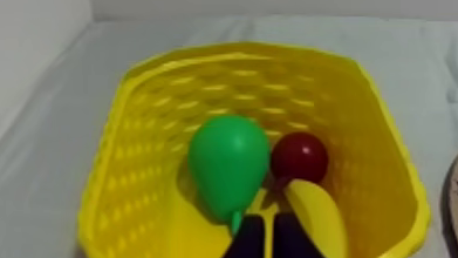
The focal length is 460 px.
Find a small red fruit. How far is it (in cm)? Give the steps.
Pixel: (300, 154)
Opposite edges: (271, 161), (327, 156)
Span in pixels = sqrt((327 - 271)**2 + (161 - 156)**2) = 56 px
Physical span ~ 4.6 cm
Distance from the camera = focal length * physical span / span in pixels = 460 * 4.6 / 56 = 37.8 cm
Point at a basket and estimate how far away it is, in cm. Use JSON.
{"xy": [157, 135], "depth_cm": 37.6}
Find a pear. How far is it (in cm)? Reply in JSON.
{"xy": [229, 164], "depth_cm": 33.9}
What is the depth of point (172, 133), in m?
0.390
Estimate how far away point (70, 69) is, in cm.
62.6
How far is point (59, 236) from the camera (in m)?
0.366
